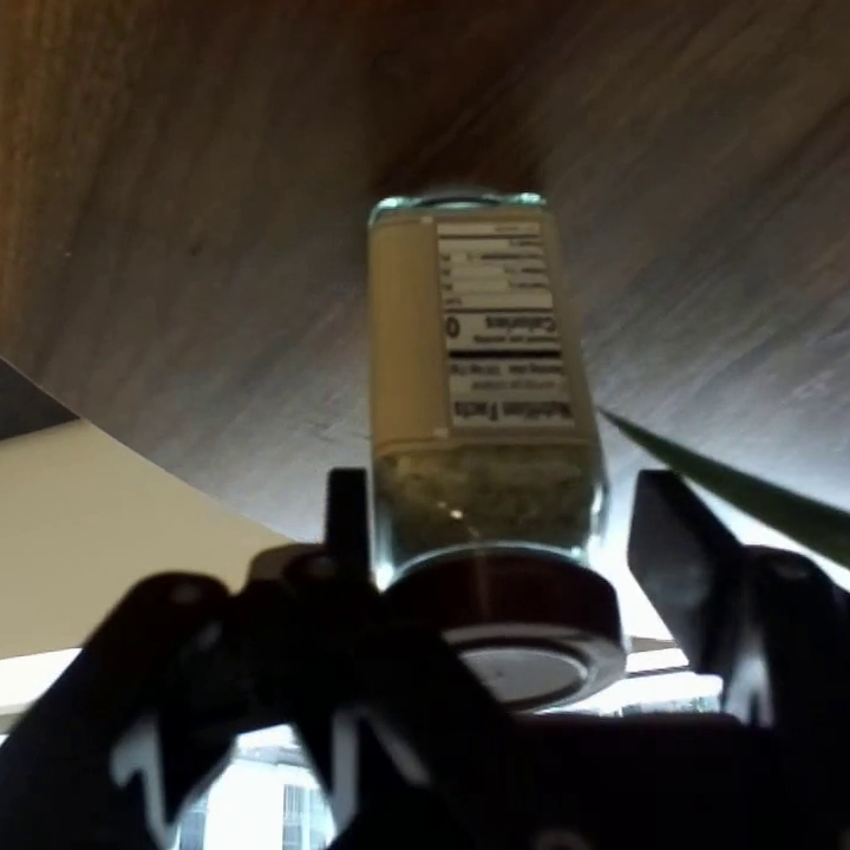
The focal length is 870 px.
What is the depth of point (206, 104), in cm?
17.9
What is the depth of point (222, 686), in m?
0.114
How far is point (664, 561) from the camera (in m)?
0.150
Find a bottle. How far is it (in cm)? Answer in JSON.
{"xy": [490, 494], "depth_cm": 14.9}
